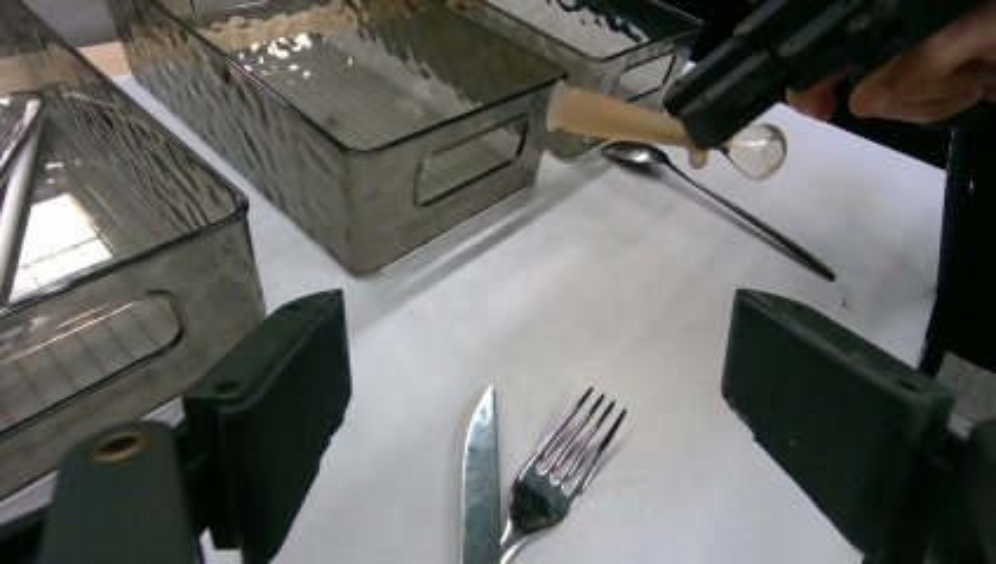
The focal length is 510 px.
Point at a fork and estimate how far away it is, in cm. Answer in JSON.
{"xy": [557, 471], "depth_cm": 20.8}
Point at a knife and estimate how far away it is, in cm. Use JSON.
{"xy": [478, 478], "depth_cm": 20.0}
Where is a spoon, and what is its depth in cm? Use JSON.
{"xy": [644, 156], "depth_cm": 37.8}
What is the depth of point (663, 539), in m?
0.197
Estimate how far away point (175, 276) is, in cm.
16.6
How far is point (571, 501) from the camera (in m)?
0.200
